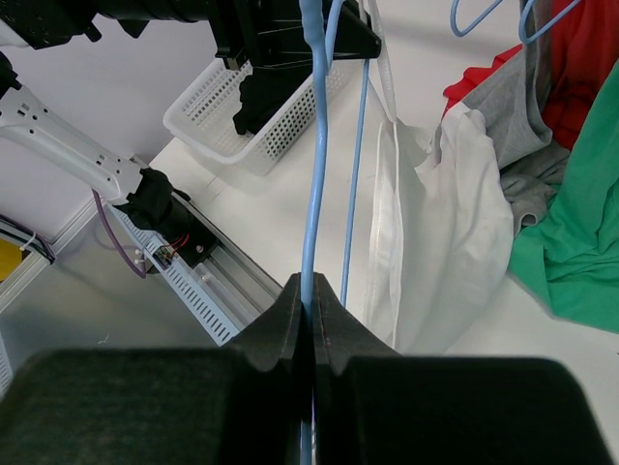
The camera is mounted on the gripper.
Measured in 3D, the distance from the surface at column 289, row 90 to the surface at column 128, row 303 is forty-nine centimetres.
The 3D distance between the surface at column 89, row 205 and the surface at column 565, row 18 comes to ninety-two centimetres.
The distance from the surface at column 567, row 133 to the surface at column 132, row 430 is fifty-nine centimetres.
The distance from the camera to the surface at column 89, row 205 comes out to eighty-seven centimetres.
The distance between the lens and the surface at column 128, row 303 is sixty-nine centimetres.
